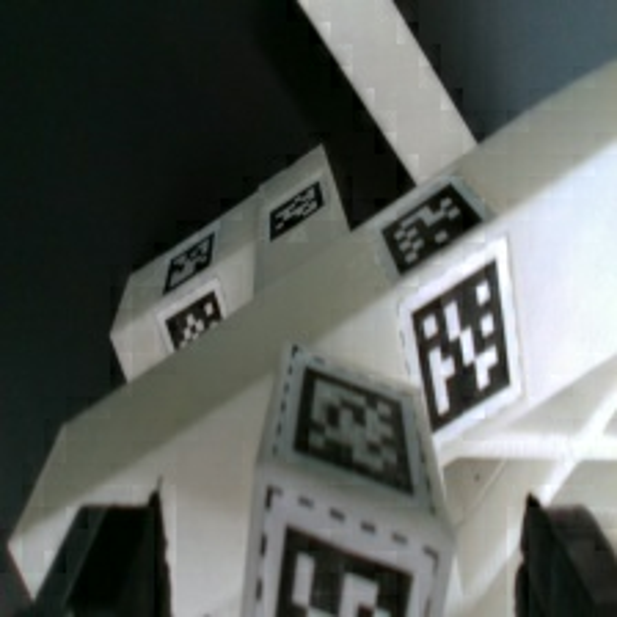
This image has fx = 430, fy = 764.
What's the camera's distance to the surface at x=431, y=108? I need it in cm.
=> 15.7cm
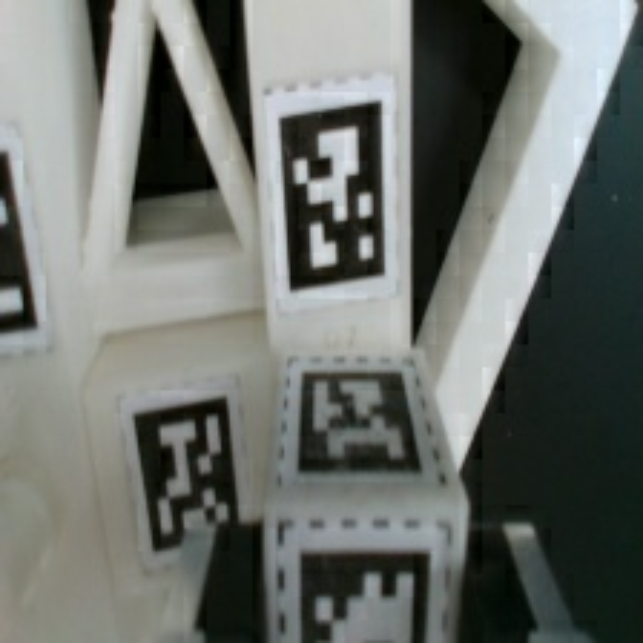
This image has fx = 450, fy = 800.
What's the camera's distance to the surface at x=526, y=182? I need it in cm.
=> 16.3cm
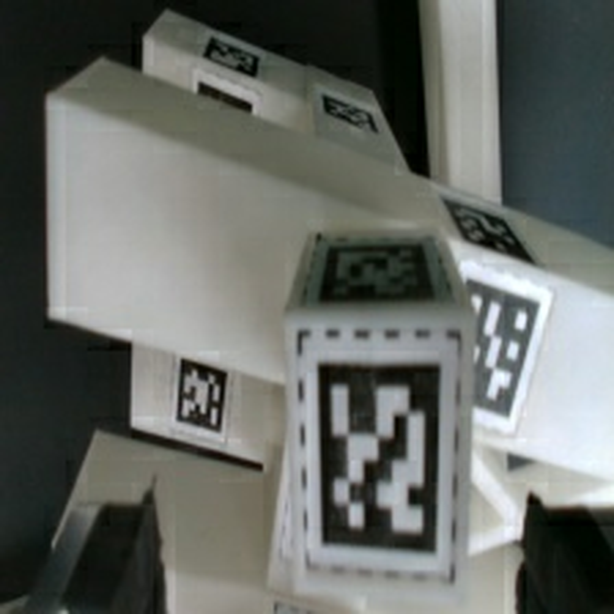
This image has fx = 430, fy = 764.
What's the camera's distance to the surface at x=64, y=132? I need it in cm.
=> 9.3cm
